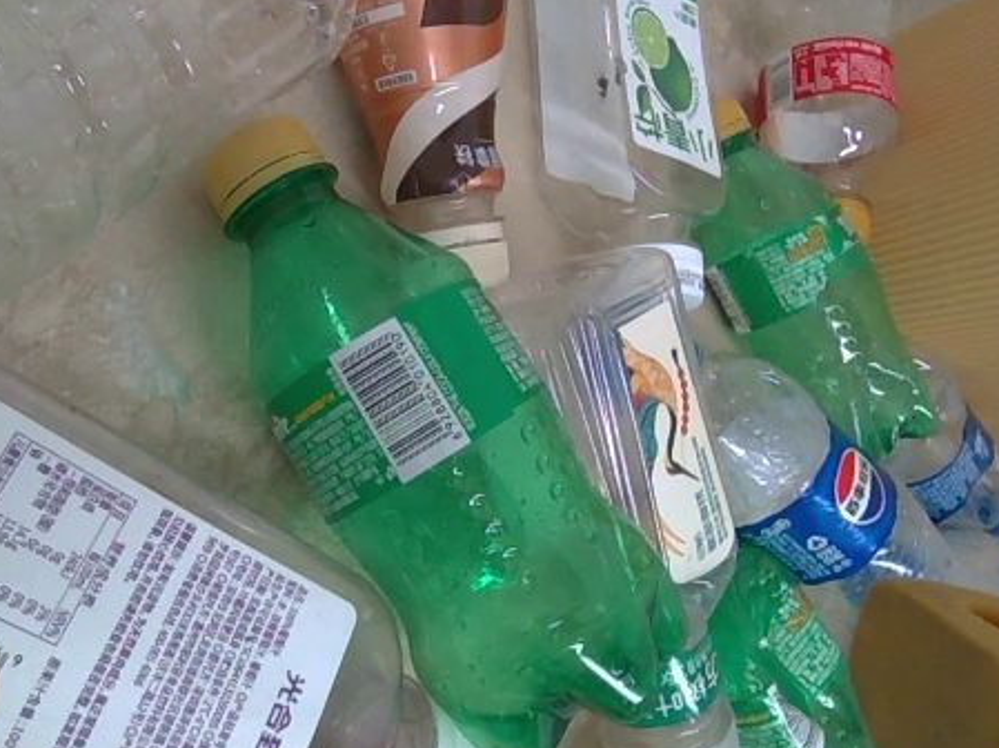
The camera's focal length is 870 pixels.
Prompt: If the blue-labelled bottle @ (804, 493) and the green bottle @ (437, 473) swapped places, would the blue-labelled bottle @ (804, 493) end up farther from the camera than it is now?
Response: no

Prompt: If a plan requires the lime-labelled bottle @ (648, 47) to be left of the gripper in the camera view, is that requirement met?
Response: no

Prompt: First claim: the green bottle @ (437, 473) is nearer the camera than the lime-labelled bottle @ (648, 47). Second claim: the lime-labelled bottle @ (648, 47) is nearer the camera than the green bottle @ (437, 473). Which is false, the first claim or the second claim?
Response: the second claim

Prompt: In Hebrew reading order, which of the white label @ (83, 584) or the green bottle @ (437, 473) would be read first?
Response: the green bottle

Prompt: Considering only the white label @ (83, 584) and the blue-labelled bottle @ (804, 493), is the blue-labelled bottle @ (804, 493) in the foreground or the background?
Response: the background

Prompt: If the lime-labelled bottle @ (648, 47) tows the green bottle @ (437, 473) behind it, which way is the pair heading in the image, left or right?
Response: right

